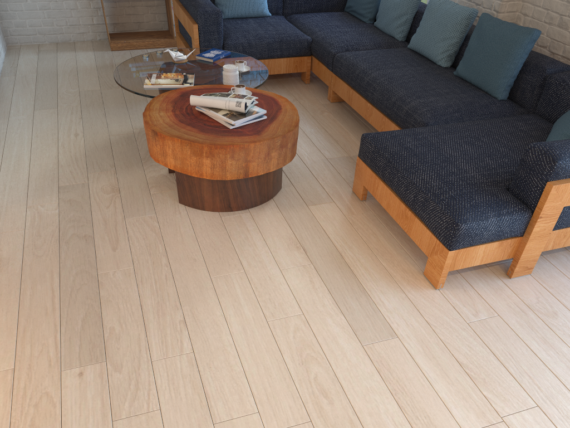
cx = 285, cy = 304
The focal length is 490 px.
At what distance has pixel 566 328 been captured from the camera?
2241 mm

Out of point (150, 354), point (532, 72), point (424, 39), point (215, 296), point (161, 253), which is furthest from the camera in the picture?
point (424, 39)

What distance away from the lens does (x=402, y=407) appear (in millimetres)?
1888

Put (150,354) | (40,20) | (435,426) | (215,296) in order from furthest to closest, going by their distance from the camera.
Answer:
(40,20), (215,296), (150,354), (435,426)

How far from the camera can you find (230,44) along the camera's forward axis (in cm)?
404

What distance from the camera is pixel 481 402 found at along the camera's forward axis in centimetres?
192

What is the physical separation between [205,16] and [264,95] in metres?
1.36

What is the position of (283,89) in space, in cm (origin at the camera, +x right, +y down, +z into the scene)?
(-2, -193, 437)

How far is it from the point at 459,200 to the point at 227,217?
1.28 m

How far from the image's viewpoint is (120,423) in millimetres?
1796

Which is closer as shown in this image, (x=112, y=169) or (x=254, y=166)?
(x=254, y=166)

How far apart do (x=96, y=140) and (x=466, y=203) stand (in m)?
2.63

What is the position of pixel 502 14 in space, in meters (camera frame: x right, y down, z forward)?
(1.62, -2.16, 3.62)

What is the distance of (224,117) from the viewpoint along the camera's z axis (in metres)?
2.65

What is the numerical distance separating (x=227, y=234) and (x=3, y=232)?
4.00ft

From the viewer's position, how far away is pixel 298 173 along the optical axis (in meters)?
3.24

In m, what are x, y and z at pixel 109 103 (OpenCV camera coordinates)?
(-1.44, -1.66, 4.00)

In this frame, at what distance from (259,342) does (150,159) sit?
72.6 inches

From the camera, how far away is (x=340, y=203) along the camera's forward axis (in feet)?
9.77

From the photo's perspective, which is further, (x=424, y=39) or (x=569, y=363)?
(x=424, y=39)

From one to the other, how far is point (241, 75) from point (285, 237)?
144 centimetres

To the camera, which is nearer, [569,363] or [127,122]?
[569,363]

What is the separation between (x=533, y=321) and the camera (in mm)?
2266
